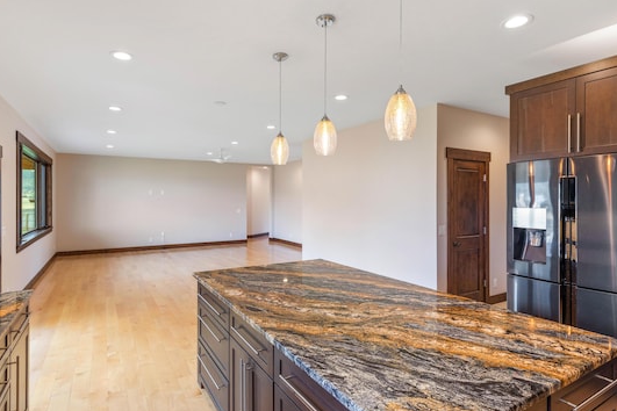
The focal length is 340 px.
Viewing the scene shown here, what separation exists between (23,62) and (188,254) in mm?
6415

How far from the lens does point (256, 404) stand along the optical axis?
1.60 m

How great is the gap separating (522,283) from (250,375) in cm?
253

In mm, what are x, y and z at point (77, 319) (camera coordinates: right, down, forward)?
(-2814, 1390, 3923)

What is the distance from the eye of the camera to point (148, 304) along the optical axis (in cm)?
454

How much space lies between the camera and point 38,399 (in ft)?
7.63

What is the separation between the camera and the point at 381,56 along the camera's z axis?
111 inches

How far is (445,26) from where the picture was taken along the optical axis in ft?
7.77

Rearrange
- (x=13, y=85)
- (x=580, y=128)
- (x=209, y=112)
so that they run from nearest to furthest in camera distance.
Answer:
(x=580, y=128), (x=13, y=85), (x=209, y=112)

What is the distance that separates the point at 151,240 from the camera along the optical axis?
9.17 metres

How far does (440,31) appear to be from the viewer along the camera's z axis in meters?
2.45

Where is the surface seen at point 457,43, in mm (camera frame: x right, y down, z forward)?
(1104, -1214, 2637)

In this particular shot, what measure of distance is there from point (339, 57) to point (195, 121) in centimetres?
285

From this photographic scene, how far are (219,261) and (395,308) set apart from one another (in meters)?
6.53

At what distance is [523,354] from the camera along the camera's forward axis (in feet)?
4.15

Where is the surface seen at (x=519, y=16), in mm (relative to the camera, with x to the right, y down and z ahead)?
(1340, -1205, 2276)

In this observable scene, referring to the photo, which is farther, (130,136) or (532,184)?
(130,136)

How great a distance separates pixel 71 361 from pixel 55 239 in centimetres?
625

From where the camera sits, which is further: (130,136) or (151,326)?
(130,136)

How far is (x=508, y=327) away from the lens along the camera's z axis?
1.53 m

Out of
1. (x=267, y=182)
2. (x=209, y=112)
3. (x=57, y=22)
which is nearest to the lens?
(x=57, y=22)

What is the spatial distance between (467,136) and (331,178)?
2208 mm

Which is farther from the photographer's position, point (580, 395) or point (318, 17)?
point (318, 17)
